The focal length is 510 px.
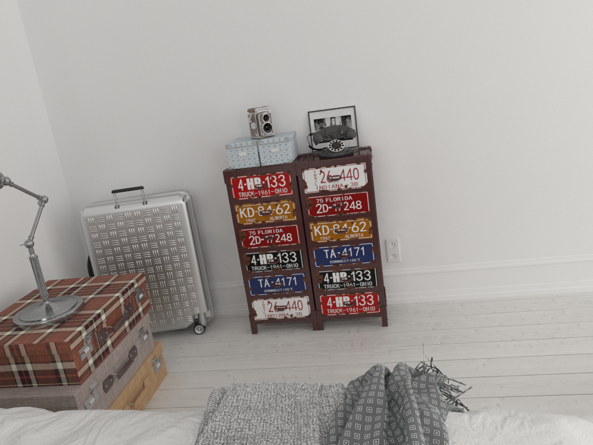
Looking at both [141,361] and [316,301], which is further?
[316,301]

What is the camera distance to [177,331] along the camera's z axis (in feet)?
10.0

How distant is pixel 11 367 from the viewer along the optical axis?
1919mm

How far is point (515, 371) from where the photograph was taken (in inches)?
87.3

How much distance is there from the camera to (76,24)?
9.18ft

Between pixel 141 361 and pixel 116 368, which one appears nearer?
pixel 116 368

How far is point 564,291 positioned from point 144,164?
2473mm

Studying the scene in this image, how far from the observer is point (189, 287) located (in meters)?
2.88

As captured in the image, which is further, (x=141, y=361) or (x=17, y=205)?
(x=17, y=205)

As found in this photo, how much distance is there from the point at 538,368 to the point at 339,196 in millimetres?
1183

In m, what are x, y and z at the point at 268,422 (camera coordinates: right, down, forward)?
(-0.07, 0.48, 1.23)

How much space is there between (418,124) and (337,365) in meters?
1.30

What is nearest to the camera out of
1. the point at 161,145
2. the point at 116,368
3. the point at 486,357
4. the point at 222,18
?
the point at 116,368

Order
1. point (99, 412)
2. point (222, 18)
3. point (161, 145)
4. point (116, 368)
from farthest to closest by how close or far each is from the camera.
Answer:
point (161, 145) > point (222, 18) > point (116, 368) > point (99, 412)

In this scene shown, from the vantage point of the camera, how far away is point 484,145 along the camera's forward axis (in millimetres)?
2688

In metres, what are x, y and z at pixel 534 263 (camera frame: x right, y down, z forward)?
(1.31, 0.23, 2.82)

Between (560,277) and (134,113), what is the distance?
2541 mm

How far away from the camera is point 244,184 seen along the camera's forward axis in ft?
8.65

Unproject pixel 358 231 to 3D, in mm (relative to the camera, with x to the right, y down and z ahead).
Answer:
(318, 46, 2623)

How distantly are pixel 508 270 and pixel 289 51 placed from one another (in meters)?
1.69

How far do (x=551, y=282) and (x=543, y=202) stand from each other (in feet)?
1.52

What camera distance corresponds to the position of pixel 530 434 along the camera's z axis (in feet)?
3.69

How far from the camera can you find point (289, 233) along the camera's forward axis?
8.80 feet
